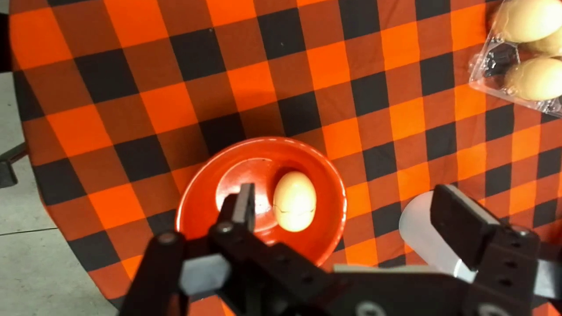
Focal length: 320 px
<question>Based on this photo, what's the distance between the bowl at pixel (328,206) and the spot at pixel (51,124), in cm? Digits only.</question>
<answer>27.0</answer>
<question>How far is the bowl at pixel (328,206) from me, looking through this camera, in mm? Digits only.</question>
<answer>336</answer>
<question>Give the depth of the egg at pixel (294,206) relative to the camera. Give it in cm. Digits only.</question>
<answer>31.9</answer>
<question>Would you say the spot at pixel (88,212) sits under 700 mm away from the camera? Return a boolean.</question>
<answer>True</answer>
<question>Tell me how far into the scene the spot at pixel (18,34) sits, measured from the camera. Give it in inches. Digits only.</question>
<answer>10.3</answer>
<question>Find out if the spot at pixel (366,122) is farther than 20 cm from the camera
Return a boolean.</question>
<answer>True</answer>
